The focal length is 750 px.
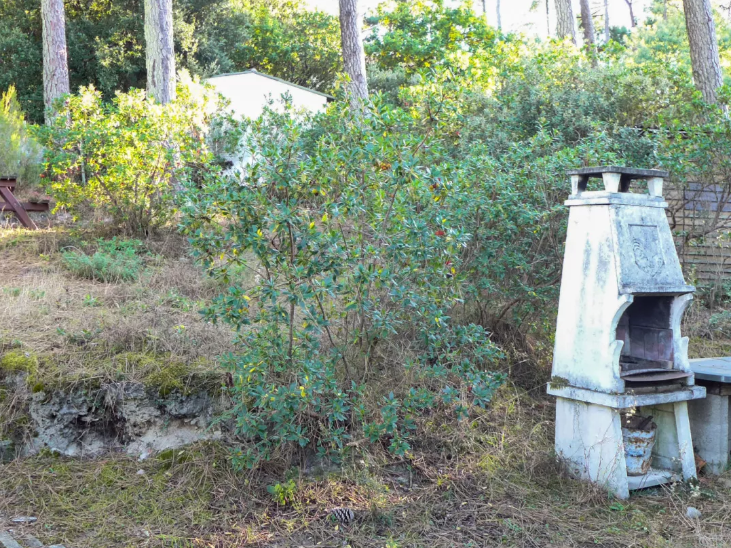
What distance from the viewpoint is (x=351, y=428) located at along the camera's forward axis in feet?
13.6

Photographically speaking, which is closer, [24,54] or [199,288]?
[199,288]

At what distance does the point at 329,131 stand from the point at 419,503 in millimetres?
2371

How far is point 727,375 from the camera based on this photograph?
170 inches

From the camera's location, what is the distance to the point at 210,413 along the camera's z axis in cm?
427

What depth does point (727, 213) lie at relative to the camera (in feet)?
26.3

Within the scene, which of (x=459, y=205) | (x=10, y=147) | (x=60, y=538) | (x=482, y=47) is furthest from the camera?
(x=482, y=47)

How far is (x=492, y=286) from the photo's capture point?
5131 millimetres

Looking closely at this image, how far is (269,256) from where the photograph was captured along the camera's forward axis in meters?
3.86

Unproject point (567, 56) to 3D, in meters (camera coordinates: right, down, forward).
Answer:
(2.52, -2.72, 9.26)

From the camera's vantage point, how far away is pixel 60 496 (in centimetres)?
374

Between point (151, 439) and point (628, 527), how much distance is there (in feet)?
8.42

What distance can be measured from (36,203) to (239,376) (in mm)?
7106

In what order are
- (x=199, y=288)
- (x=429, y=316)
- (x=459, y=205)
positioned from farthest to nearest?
1. (x=199, y=288)
2. (x=459, y=205)
3. (x=429, y=316)

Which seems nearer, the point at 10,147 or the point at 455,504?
the point at 455,504

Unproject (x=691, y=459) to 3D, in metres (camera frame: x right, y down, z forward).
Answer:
(1.90, 1.08, 4.33)

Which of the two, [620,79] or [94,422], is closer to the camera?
[94,422]

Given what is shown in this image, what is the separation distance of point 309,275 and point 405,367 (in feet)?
2.98

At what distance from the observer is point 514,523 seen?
3.68 m

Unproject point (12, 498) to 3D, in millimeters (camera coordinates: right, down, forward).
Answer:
(-1731, 1104, 3724)

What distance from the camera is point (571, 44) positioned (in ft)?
37.3

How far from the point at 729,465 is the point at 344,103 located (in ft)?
11.1

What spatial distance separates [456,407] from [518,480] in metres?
0.53
